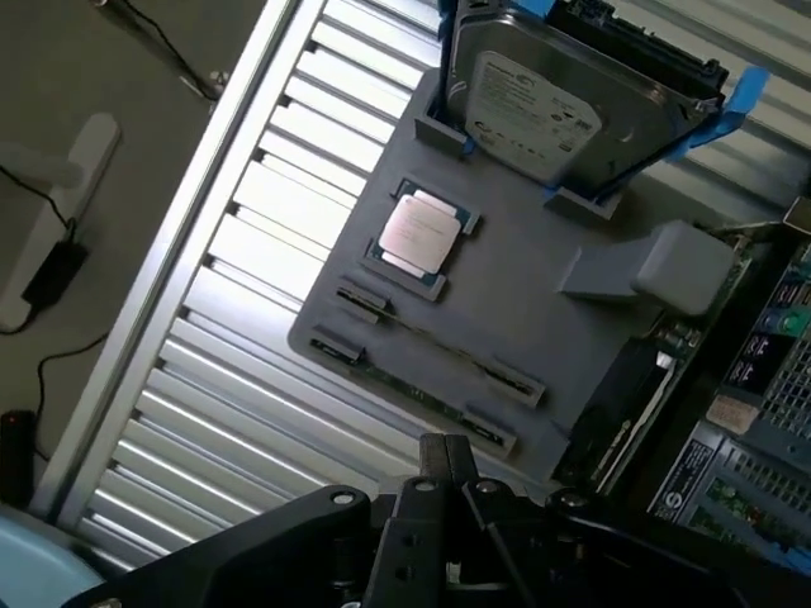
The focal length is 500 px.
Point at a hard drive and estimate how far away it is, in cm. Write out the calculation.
Position in the image: (573, 95)
Edges: (454, 30), (675, 146)
Apparent size = sqrt((675 - 454)**2 + (146 - 30)**2) = 250 px
Real size ~ 10.1 cm
Distance = focal length * real size / apparent size = 500 * 10.1 / 250 = 20.2 cm
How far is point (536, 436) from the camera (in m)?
0.33
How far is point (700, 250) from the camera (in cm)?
18.3
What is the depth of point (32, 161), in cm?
112.2
